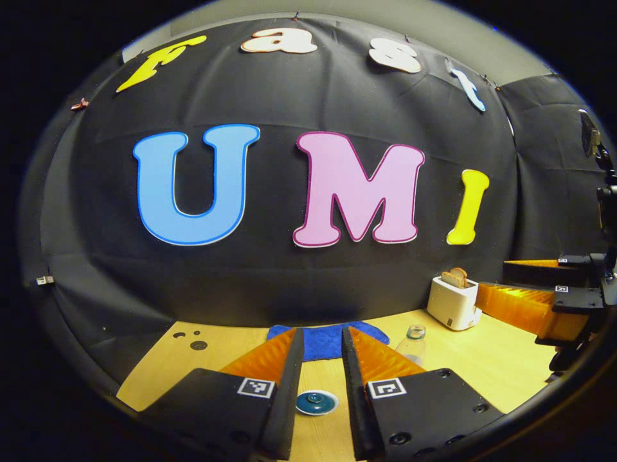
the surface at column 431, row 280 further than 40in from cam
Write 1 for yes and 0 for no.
0
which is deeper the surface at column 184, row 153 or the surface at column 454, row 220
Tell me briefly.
the surface at column 454, row 220
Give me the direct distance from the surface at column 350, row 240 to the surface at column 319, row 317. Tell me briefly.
That's roughly 11.4in.
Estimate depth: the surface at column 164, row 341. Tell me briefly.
The surface at column 164, row 341 sits about 16.7in away.
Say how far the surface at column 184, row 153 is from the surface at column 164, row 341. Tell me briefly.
Just about 24.4in.
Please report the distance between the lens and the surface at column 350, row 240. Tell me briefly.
Its depth is about 19.4in.
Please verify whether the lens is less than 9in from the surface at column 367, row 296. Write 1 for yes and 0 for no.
0
